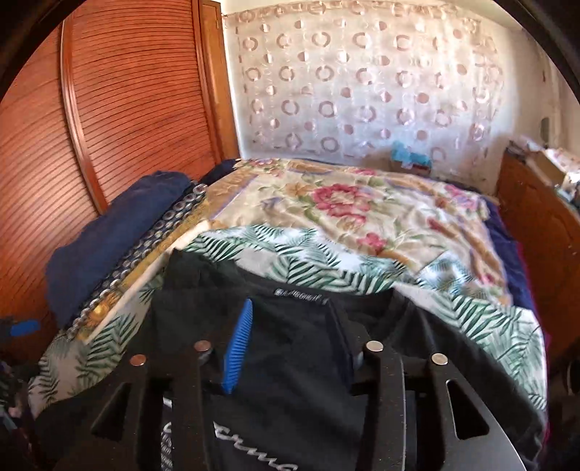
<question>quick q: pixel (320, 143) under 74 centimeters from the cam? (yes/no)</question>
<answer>No.</answer>
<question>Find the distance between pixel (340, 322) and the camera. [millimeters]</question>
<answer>88 millimeters.</answer>
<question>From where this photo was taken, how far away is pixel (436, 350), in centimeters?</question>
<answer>14.1 centimeters.</answer>
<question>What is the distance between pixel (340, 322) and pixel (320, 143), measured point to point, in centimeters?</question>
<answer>185.3 centimeters.</answer>
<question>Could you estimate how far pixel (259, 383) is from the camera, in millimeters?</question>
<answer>147 millimeters.</answer>
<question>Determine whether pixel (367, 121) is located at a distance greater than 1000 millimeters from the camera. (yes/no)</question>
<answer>Yes.</answer>
